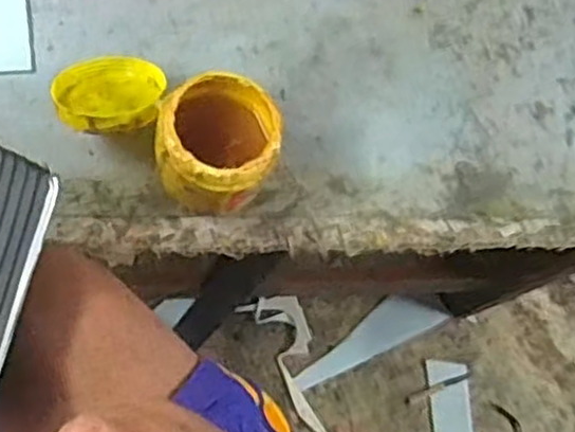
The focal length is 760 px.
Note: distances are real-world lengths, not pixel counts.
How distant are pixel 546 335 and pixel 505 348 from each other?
0.209ft

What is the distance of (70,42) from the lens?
26.01 inches

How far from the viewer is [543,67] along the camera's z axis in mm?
752

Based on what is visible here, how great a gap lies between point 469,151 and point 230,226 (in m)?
0.223

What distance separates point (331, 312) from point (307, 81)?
1.591 ft

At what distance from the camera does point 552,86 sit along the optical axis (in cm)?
74.7

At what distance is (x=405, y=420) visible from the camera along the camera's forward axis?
1107 mm

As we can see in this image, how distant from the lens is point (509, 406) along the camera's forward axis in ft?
3.756

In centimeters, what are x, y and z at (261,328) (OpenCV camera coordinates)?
(-4.3, 15.6, 109.7)

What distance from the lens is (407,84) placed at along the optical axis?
0.719m

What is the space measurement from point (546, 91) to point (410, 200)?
0.172m

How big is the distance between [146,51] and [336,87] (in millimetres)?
176

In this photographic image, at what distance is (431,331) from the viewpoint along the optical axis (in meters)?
1.150

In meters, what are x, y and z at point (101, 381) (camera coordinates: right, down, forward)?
(-0.106, 0.093, 0.425)

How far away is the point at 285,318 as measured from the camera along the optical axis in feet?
3.623

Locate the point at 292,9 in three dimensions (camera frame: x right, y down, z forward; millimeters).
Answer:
(2, -194, 716)

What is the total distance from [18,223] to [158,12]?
353 millimetres

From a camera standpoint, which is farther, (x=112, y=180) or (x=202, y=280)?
(x=202, y=280)

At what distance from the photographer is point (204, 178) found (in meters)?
0.559
